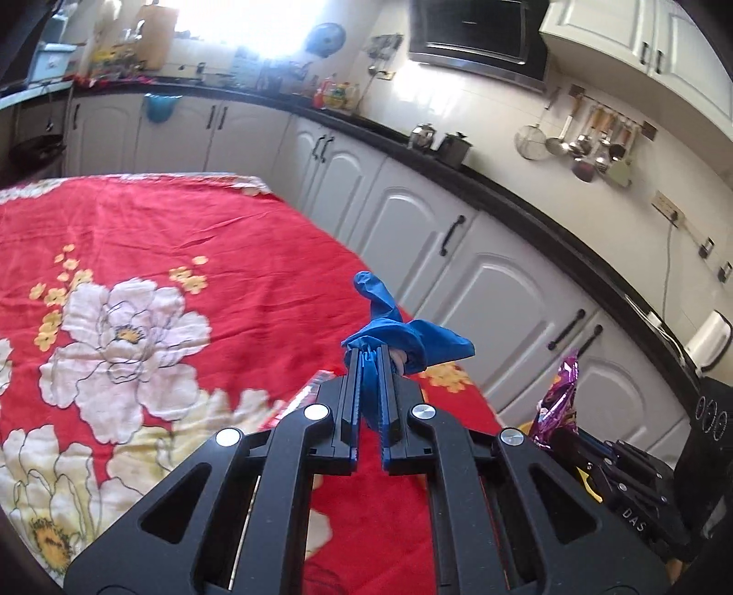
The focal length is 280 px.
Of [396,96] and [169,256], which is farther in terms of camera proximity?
[396,96]

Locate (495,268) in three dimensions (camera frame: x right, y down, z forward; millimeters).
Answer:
(326, -59, 661)

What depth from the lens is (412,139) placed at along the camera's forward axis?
1.120 metres

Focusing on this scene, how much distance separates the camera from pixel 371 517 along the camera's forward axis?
152 millimetres

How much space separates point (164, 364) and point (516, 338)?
70.4cm

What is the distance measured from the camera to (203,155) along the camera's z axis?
1.159m

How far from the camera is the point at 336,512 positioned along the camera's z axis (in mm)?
147

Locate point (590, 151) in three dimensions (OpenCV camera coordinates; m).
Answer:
(0.913, -0.573, 0.768)

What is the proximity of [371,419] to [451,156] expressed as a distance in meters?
1.302

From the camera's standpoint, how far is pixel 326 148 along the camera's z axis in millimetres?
1121

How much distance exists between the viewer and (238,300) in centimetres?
26.6

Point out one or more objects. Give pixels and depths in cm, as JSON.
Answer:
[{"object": "purple wrapper", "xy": [556, 398], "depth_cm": 14.0}, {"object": "red floral cloth", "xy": [192, 238], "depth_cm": 30.6}]

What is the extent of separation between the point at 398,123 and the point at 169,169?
131.6 centimetres

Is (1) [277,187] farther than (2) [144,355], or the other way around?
(1) [277,187]

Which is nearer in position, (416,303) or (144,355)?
(144,355)

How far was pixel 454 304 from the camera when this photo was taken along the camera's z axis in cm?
76.1

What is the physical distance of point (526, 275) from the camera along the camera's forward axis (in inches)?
23.61

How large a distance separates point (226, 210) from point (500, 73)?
1353 mm
